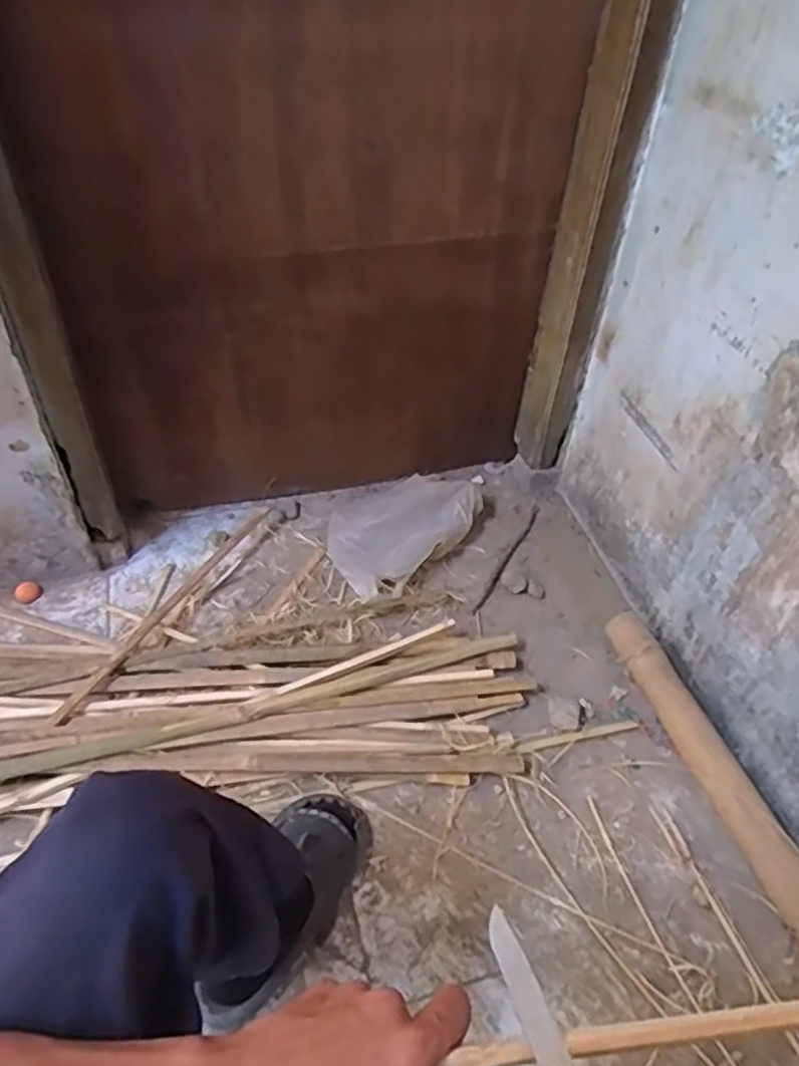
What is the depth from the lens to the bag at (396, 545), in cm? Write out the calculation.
Edge pixels: (327, 556), (483, 498)
Actual size across the line of sight ≈ 31.6 cm
Size in the image = √((483 - 327)² + (556 - 498)²) = 166 px
Focal length ≈ 720 px
Distance from the camera = focal length · actual size / size in the image = 720 · 31.6 / 166 = 137.1 cm
